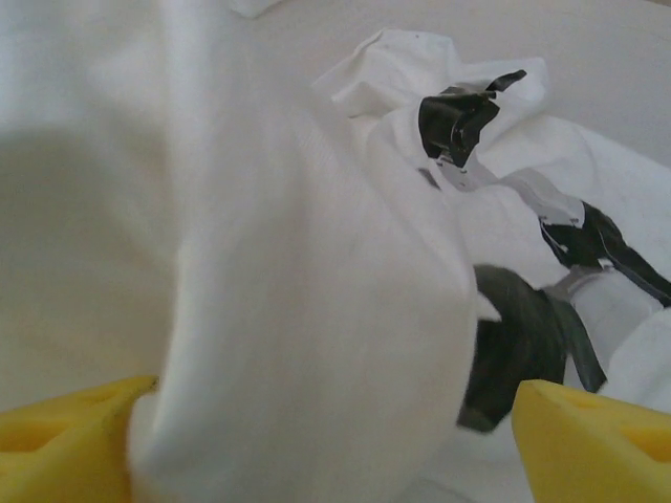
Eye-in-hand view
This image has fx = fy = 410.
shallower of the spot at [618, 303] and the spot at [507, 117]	The spot at [618, 303]
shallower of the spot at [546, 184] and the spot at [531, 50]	The spot at [546, 184]
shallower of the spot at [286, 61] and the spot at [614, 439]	The spot at [614, 439]
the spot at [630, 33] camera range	39.5 cm
